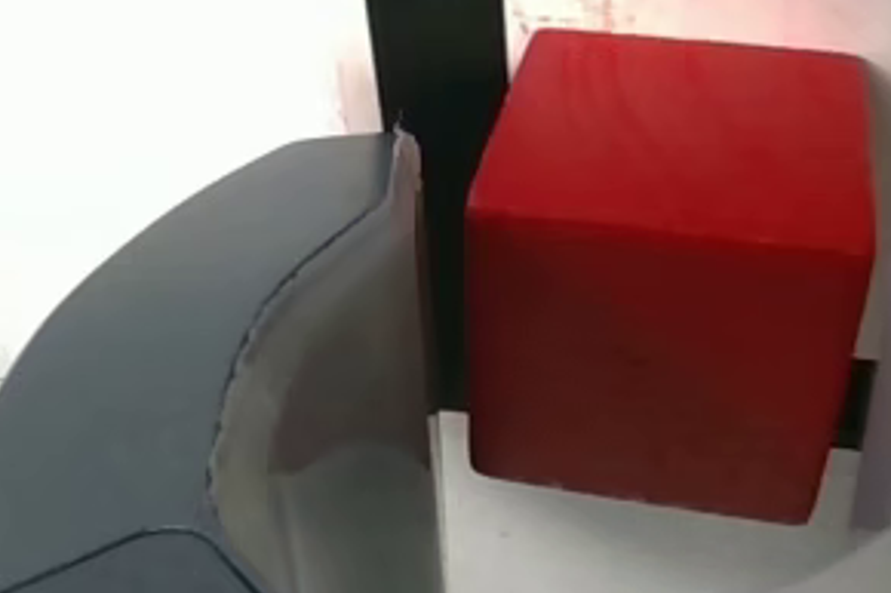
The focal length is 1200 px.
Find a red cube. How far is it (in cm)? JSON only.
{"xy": [671, 195], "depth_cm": 12.2}
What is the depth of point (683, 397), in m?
0.126
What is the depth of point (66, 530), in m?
0.078
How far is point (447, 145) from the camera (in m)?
0.165
